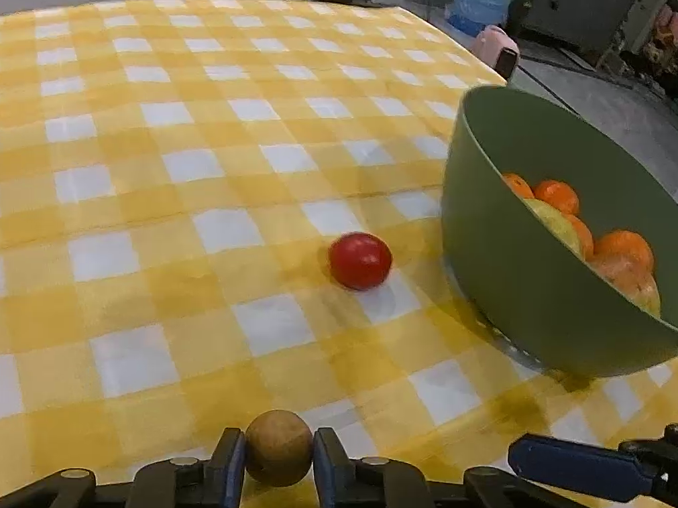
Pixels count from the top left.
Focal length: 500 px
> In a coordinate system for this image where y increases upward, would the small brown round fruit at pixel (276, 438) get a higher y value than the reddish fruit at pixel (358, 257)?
no
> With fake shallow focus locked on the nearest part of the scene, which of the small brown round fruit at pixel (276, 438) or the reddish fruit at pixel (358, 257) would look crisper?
the small brown round fruit
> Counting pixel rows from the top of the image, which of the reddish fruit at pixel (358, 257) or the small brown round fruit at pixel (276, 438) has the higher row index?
the small brown round fruit
